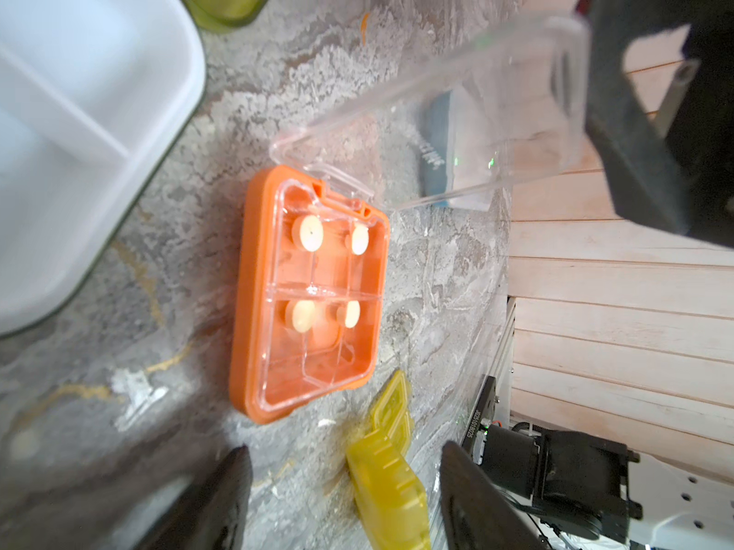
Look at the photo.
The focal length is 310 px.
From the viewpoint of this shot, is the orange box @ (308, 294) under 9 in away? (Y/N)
Y
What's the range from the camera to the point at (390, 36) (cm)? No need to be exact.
~15 cm
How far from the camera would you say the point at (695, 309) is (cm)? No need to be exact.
~51 cm
